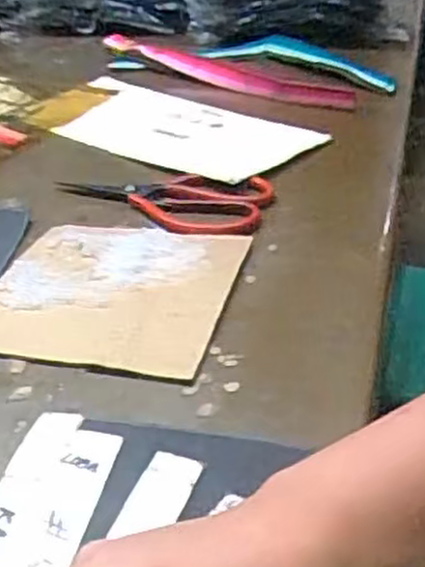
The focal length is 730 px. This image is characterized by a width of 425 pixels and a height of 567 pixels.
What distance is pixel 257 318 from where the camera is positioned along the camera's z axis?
18.33 inches

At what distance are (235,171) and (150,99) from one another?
0.141m

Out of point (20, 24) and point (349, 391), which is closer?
point (349, 391)

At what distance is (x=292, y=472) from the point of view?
0.284m

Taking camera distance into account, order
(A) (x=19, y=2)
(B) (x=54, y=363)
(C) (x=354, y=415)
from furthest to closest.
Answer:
(A) (x=19, y=2) > (B) (x=54, y=363) > (C) (x=354, y=415)

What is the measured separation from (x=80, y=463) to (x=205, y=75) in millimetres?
610

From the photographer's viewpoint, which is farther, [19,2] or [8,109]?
[19,2]

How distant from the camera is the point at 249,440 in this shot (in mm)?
367

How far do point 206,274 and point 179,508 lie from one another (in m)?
0.199

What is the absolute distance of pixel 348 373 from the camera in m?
0.415

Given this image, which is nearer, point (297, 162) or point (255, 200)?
point (255, 200)

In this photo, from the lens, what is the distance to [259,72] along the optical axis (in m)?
0.867

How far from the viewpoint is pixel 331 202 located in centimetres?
59.8

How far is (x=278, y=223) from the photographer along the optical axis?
559 mm

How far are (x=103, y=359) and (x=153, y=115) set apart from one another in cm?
41.4

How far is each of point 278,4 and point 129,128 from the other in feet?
1.072

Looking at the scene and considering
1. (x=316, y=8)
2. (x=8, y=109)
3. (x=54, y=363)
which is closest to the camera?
(x=54, y=363)

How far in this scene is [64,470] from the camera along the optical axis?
35.6cm

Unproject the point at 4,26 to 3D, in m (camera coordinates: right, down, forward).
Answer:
(-0.321, -0.396, 1.120)

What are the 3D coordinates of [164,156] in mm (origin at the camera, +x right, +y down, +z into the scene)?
(-49, -128, 741)

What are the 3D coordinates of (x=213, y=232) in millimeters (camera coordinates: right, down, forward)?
(1, -39, 551)

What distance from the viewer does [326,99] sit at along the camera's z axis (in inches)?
31.08

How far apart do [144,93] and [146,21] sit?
278 mm
